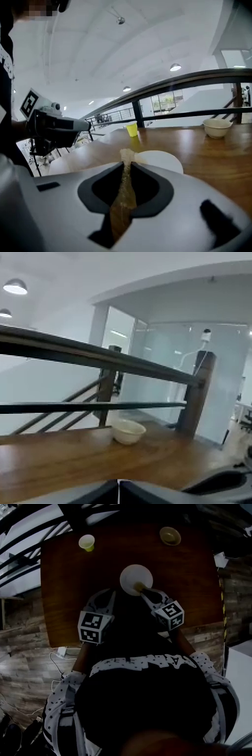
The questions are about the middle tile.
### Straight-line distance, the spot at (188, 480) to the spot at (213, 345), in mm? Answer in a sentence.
Taking depth into account, the spot at (188, 480) and the spot at (213, 345) are 3428 mm apart.

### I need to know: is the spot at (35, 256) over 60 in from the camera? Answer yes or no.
Yes.

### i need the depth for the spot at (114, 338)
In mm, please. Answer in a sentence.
Looking through the camera, the spot at (114, 338) is about 4036 mm away.

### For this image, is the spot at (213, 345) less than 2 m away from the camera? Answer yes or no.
No.

